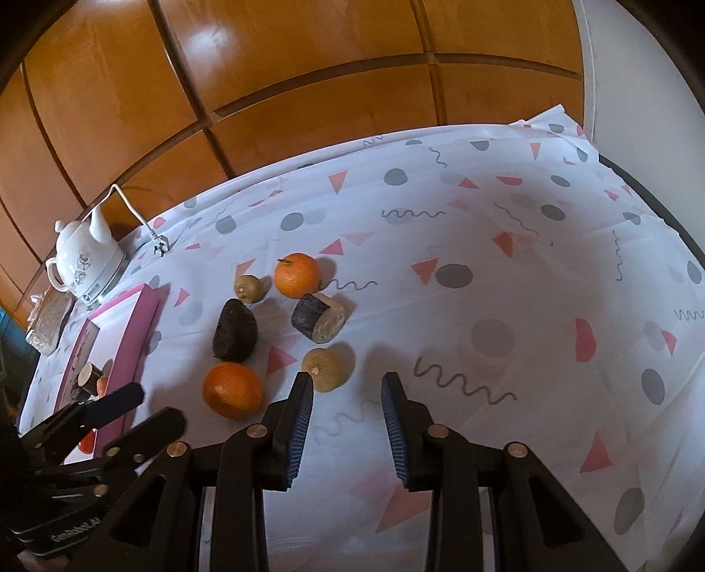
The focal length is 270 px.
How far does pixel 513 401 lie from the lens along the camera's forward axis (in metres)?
0.132

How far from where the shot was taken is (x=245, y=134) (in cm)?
37.1

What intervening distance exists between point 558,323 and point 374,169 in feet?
0.888

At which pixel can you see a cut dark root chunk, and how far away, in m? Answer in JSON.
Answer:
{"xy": [318, 318], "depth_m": 0.175}

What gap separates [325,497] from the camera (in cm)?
12.4

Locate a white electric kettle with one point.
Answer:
(83, 259)

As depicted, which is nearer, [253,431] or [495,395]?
[253,431]

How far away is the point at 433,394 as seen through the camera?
152 mm

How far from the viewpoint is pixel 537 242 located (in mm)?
205

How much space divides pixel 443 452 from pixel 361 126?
468mm

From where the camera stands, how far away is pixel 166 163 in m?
0.373

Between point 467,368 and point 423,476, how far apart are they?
0.106 meters

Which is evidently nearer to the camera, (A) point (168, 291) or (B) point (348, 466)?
(B) point (348, 466)

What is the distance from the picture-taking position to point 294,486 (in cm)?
13.1

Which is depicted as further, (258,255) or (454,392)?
(258,255)

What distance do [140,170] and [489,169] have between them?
23.88 inches

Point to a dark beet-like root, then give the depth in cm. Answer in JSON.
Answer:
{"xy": [235, 330], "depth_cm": 18.7}

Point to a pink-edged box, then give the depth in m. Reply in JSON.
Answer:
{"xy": [131, 342], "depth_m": 0.223}

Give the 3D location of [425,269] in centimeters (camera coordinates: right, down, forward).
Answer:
(6.6, -3.0, 21.9)

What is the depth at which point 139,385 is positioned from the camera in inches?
6.11

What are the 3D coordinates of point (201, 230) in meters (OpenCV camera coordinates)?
(-0.213, -0.112, 0.346)
